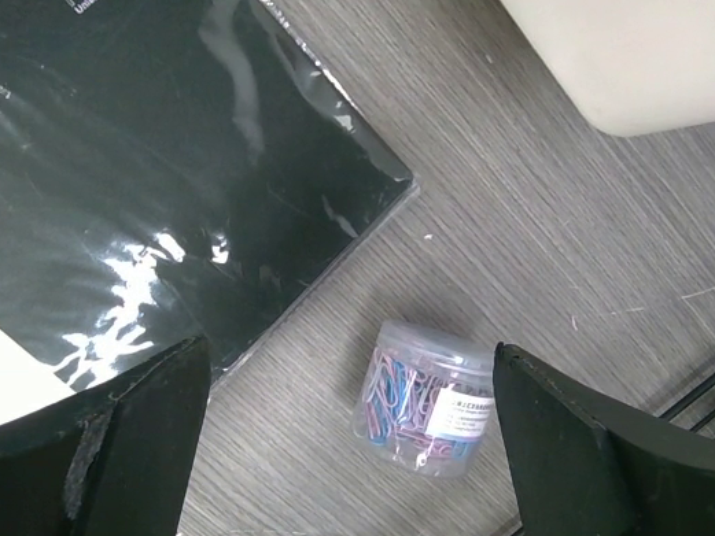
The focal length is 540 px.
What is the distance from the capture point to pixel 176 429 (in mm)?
121

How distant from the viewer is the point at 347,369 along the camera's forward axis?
266 millimetres

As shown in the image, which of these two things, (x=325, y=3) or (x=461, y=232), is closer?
(x=325, y=3)

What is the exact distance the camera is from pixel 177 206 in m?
0.24

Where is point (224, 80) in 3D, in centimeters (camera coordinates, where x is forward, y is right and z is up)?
(23.9, -5.8, 8.2)

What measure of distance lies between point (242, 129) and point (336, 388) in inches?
5.15

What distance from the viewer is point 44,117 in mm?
224

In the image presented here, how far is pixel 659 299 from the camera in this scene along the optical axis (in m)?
0.30

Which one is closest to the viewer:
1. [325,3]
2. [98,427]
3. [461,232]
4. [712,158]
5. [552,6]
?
[98,427]

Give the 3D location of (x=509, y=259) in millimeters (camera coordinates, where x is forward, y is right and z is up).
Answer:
(277, 78, 4)

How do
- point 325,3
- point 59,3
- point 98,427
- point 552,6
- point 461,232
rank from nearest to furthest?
point 98,427
point 552,6
point 59,3
point 325,3
point 461,232

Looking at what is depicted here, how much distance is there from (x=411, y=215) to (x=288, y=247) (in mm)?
62

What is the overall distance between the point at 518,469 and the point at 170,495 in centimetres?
8.0

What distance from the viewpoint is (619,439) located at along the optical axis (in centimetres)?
7.9

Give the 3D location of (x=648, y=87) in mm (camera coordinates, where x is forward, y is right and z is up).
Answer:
(160, 86, 54)

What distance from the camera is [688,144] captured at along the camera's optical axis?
29.0 centimetres

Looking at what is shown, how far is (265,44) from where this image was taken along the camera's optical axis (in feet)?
0.79

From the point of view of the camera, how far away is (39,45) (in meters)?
0.22

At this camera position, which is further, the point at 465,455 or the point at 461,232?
the point at 461,232

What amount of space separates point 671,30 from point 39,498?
6.68 inches

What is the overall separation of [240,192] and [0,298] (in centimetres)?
10.9

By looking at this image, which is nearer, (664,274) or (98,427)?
(98,427)

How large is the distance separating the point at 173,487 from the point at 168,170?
0.505 ft
